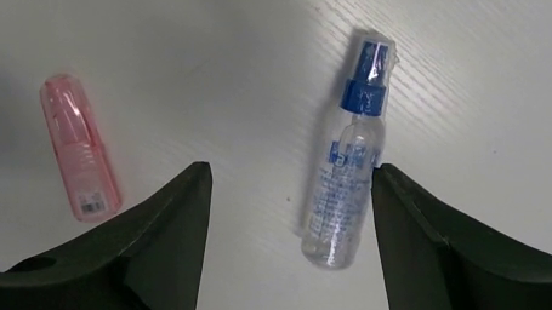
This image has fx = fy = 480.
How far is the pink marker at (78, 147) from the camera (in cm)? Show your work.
Actual size ≈ 2.6 cm
Opposite edges: (54, 155), (101, 141)
Apparent size = √((101 - 54)² + (155 - 141)²) = 49 px
Distance = focal length · actual size / apparent size = 480 · 2.6 / 49 = 25.5 cm
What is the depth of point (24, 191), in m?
0.276
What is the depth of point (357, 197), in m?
0.258
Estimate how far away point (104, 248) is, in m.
0.082
